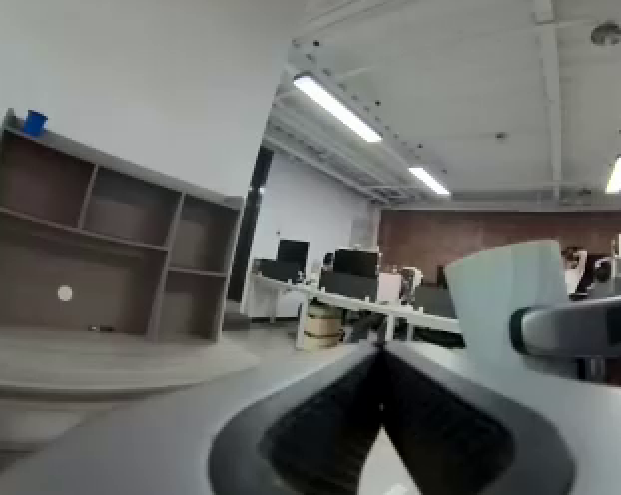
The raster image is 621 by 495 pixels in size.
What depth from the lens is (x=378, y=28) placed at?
6.196 feet

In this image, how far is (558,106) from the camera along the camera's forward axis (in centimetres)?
183.7

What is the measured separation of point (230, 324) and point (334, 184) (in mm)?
2776

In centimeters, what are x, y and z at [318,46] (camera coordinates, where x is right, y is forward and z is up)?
(1.1, 225.2, 171.0)

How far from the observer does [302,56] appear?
2397 mm

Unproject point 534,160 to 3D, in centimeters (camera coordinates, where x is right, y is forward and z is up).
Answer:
(301.5, 326.0, 113.0)

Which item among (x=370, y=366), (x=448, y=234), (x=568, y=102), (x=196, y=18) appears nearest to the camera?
(x=370, y=366)

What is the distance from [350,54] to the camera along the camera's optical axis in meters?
2.27

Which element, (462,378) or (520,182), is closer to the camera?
(462,378)

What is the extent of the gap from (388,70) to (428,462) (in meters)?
2.90

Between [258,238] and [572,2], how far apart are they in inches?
163.91

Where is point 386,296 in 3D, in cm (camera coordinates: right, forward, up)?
(75.8, 300.8, -51.2)

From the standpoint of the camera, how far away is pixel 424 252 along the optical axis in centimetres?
512.8

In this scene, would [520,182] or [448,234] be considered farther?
[448,234]

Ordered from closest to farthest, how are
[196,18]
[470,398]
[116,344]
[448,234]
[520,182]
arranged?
1. [470,398]
2. [116,344]
3. [196,18]
4. [520,182]
5. [448,234]

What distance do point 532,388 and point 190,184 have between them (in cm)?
122.6

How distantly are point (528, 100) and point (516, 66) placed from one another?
543 mm

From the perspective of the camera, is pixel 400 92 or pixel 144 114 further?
pixel 400 92

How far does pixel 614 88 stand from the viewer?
5.097 feet

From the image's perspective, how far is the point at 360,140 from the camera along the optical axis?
155.62 inches

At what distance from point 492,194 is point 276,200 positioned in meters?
3.59

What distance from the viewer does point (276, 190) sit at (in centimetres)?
436.1

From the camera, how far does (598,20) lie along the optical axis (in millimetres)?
940
